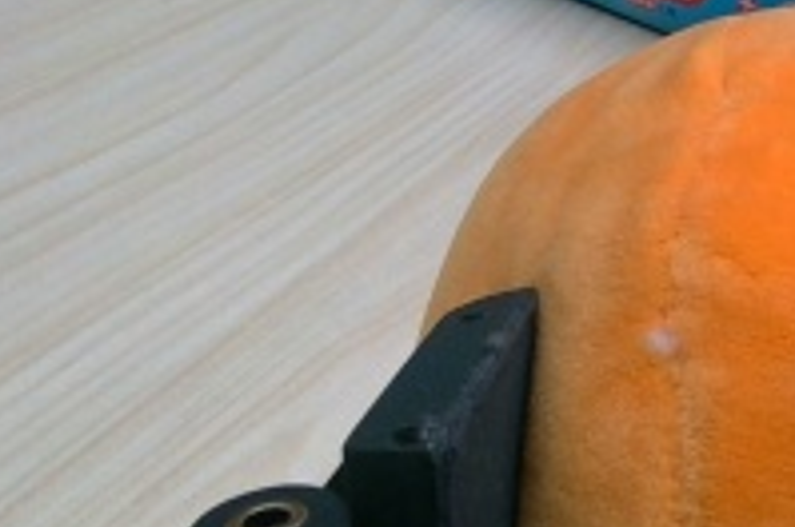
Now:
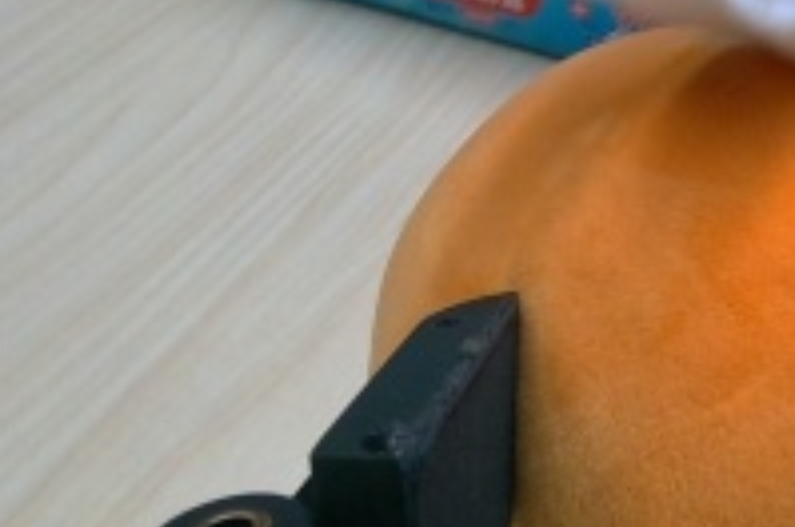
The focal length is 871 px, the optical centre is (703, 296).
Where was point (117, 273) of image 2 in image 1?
[282, 178]
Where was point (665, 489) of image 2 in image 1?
moved
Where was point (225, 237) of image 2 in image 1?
[388, 161]
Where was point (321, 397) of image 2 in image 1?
hidden
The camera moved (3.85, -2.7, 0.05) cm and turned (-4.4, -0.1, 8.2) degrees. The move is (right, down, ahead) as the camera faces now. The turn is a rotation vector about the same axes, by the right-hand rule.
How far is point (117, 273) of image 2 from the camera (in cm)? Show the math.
Same point in image 1: (282, 178)
Lens distortion: small
With the camera's turn undone = (282, 178) rotated by (4.4, 0.1, -8.2) degrees = (262, 172)
Parallax in x = 262 − 117 = 145 px
Pixels from centre = 262 − 703 = -441 px
Depth = (focal length × move right − pixels from centre × move ahead) ÷ parallax = (871 × 3.85 − (-441) × 0.05) ÷ 145 = (3353.35 − (-22.05)) ÷ 145 = 3375.4 ÷ 145 = 23.3 cm
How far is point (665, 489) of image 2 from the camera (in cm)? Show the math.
Same point in image 1: it moved, so can't triangulate
Depth by eye ≈ 7.9 cm
